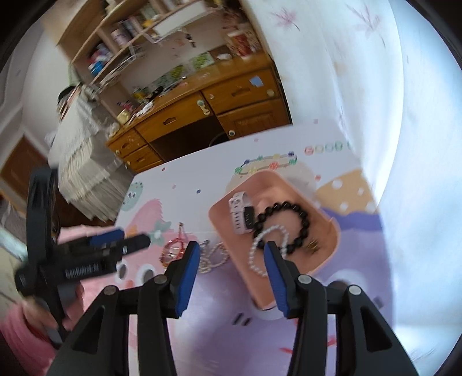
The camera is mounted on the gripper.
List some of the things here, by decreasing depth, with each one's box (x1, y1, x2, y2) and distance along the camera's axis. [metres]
white cloth: [71, 166, 133, 222], 1.458 m
wooden desk: [107, 52, 290, 172], 0.715 m
red bracelet: [159, 222, 188, 268], 0.327 m
pink plastic tray: [208, 170, 340, 309], 0.310 m
pearl bracelet: [198, 240, 230, 273], 0.282 m
white wristwatch: [229, 191, 254, 235], 0.248 m
pearl bracelet: [248, 225, 289, 277], 0.231 m
black bead bracelet: [253, 201, 310, 254], 0.229 m

